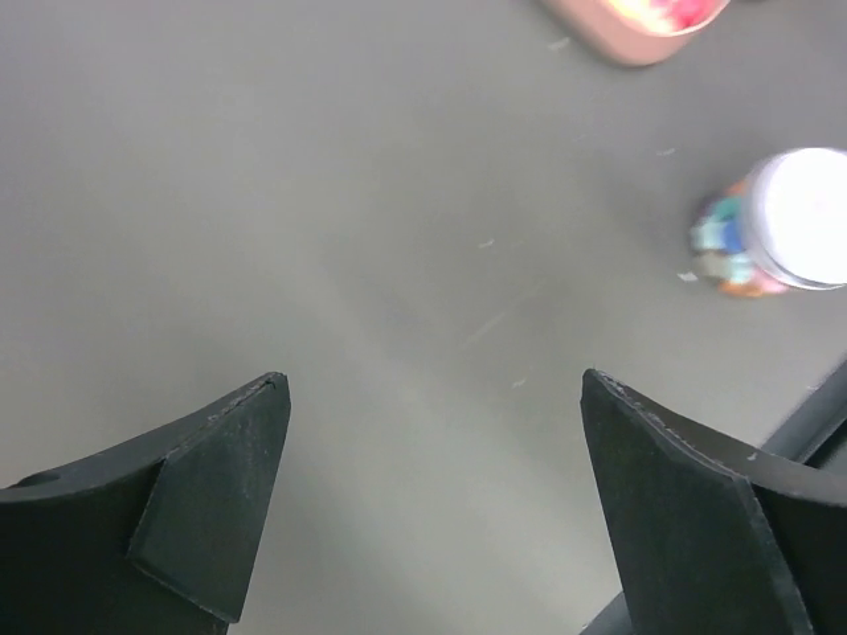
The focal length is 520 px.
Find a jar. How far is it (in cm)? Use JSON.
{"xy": [769, 237], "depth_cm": 29.2}
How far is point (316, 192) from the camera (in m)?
0.334
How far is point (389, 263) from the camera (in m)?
0.334
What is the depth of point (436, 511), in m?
0.319
